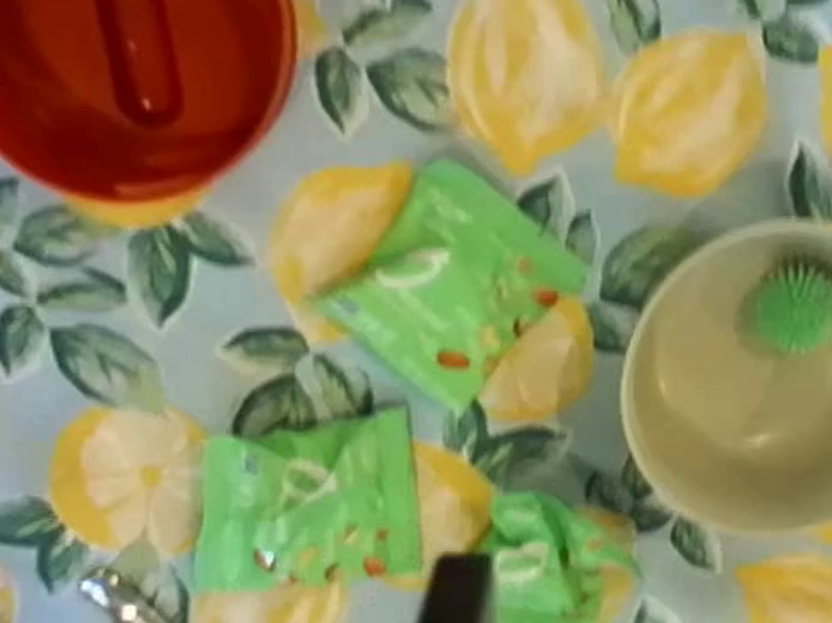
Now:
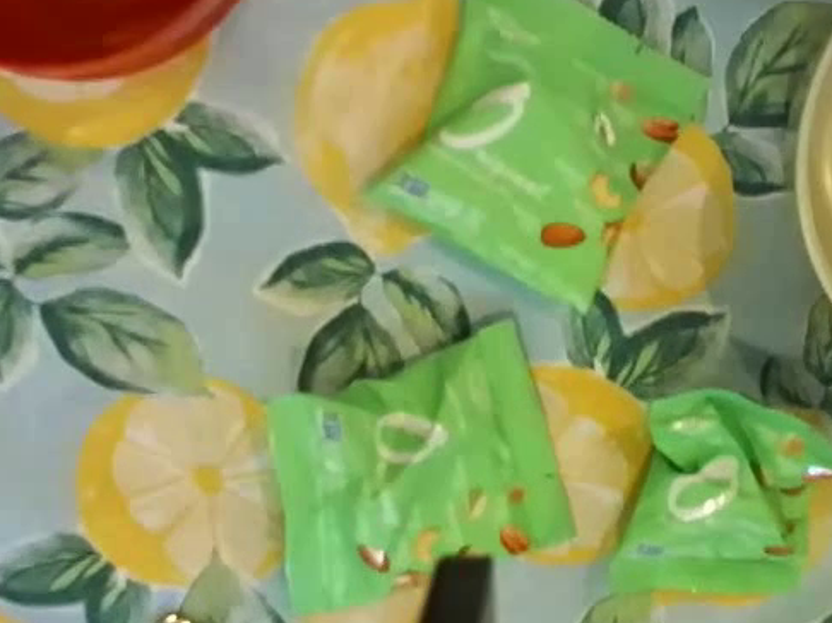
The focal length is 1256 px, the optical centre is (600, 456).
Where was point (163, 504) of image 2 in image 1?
[113, 488]
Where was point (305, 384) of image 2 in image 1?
[238, 422]
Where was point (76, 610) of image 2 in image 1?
[31, 552]
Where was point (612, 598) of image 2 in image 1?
hidden
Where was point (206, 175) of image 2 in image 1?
[196, 262]
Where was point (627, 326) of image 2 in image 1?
[491, 428]
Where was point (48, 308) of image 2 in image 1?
[56, 332]
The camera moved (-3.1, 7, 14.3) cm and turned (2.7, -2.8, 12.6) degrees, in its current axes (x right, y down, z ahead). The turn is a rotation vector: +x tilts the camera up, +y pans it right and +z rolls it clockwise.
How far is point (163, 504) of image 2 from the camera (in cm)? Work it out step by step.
Same point in image 1: (113, 488)
Lens distortion: small
Without the rotation = (113, 488) rotated by (-2.7, 2.8, -12.6) degrees = (205, 643)
Parallax in y = 643 - 504 = 139 px
Pixels from centre = 643 - 456 = 187 px
Depth = (focal length * move down - pixels from centre * move ahead) / parallax = (1256 * 7 - 187 * 14.3) / 139 = (8792 - 2674.1) / 139 = 6117.9 / 139 = 44.0 cm
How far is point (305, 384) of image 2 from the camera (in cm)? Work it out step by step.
Same point in image 1: (238, 422)
Lens distortion: small
Without the rotation = (238, 422) rotated by (-2.7, 2.8, -12.6) degrees = (310, 553)
Parallax in y = 553 - 384 = 169 px
Pixels from centre = 553 - 456 = 97 px
Depth = (focal length * move down - pixels from centre * move ahead) / parallax = (1256 * 7 - 97 * 14.3) / 169 = (8792 - 1387.1) / 169 = 7404.9 / 169 = 43.8 cm
